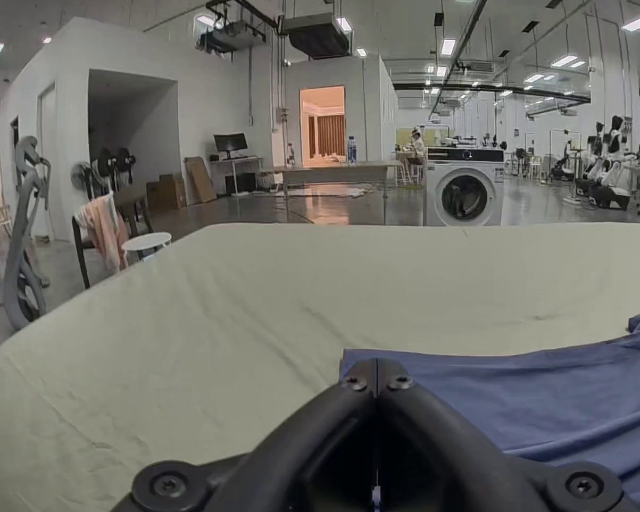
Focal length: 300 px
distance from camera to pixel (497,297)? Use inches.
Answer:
19.4 inches
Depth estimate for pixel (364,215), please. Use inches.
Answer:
148.4 inches
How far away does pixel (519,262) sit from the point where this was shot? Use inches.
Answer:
24.4 inches
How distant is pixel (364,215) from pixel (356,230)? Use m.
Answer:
2.855 meters
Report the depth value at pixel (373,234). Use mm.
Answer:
931 millimeters
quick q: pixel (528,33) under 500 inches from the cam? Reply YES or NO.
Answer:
YES
